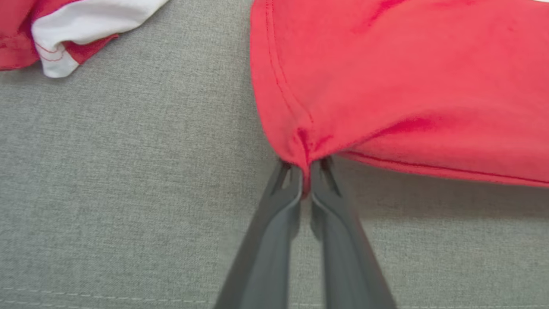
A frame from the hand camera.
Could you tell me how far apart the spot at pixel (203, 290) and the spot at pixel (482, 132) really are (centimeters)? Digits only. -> 20.0
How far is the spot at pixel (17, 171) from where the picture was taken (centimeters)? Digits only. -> 16.8
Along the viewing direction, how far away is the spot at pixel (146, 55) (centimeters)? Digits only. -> 20.4
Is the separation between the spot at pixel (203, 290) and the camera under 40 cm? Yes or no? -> yes
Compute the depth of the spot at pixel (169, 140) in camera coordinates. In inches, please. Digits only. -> 7.3
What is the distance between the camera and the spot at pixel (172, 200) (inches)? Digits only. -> 6.9
